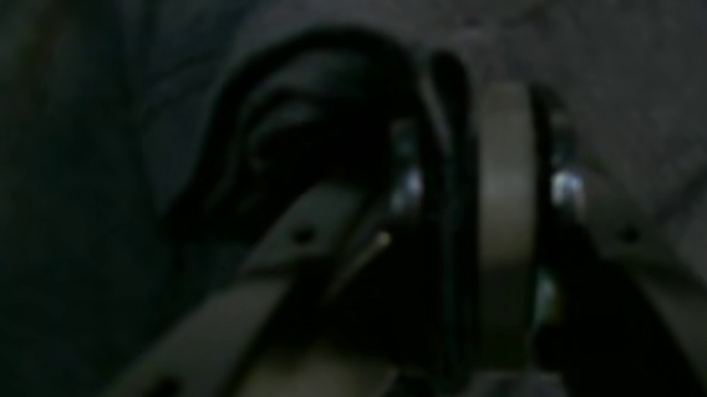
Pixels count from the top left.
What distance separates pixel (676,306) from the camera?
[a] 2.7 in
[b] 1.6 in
a
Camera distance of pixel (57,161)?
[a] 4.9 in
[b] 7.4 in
b
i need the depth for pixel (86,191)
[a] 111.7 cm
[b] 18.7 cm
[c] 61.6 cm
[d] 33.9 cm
b
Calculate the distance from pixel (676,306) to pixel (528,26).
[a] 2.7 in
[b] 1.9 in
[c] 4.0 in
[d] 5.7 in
d
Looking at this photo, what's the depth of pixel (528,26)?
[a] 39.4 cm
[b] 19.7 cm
b
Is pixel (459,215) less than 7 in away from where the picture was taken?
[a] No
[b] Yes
b
